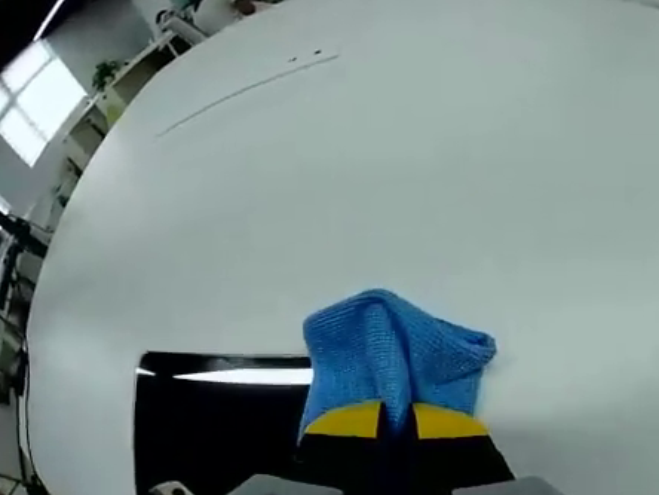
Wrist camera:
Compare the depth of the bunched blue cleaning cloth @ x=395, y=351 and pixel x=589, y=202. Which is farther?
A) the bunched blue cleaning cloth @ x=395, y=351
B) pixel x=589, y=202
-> B) pixel x=589, y=202
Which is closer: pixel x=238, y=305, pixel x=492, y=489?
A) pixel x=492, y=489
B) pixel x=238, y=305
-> A) pixel x=492, y=489
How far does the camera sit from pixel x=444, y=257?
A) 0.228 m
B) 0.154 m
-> B) 0.154 m
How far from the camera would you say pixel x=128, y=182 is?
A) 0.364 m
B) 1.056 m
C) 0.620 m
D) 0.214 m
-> A) 0.364 m
